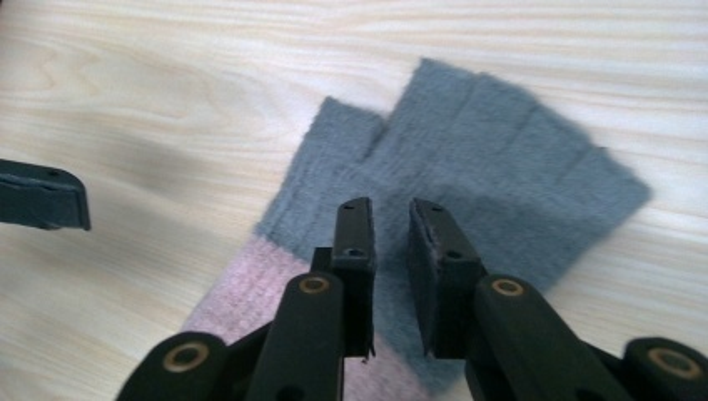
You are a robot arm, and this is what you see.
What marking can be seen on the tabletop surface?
Light wood grain
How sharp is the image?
Slightly soft and blurry
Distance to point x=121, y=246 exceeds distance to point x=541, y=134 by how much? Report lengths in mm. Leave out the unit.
59
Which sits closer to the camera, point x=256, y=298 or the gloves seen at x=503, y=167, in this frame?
gloves seen at x=503, y=167
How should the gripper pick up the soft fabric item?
Pinch a fold of the fabric between the fingers and lift it gently.
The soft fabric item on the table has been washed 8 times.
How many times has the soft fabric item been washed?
It has been washed 8 times.
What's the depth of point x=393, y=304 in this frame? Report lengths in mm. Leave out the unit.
133
